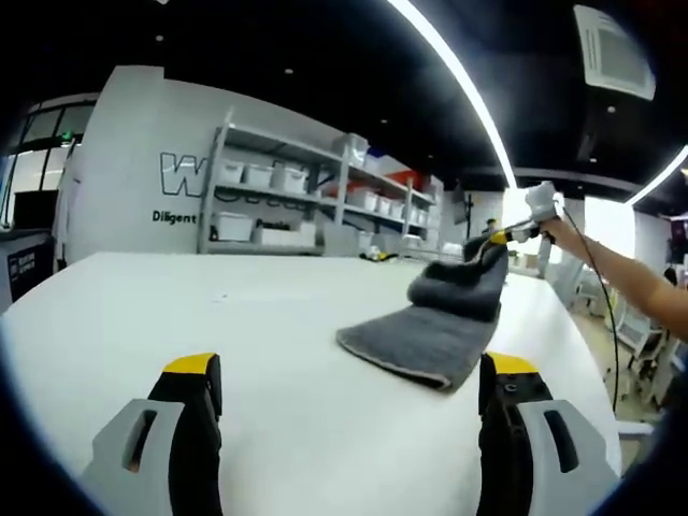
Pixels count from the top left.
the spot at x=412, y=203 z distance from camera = 4.8 m
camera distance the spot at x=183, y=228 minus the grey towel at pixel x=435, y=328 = 1.7 m
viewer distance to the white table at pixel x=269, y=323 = 0.3 m
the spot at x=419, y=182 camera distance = 5.0 m
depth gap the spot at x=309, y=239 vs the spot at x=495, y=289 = 2.4 m
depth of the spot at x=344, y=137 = 2.9 m
